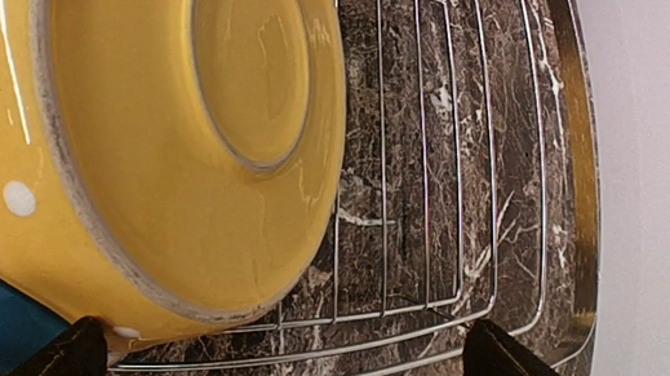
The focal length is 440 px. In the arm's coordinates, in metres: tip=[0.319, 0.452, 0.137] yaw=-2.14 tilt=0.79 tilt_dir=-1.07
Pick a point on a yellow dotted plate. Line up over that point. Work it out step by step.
Yellow dotted plate: at (129, 34)
Spot straight below the gripper: (242, 324)
Offset right in the image ~ -0.038 m
Offset up in the image ~ 0.071 m
Image right, in the arm's axes = (cos(yaw), sin(yaw)) = (cos(-2.14), sin(-2.14)) = (-0.539, -0.842)
Image up, in the arm's axes = (-sin(yaw), cos(yaw)) = (0.842, -0.539)
Move = offset right * image right + offset up * image up = -0.038 * (-0.539, -0.842) + 0.071 * (0.842, -0.539) = (0.080, -0.006) m
Goal = tip + move = (0.319, 0.452) + (0.080, -0.006) = (0.399, 0.446) m
Distance to move = sqrt(0.080**2 + (-0.006)**2) = 0.080 m
Lined up already (within 0.02 m)? 0.080 >= 0.02, so no
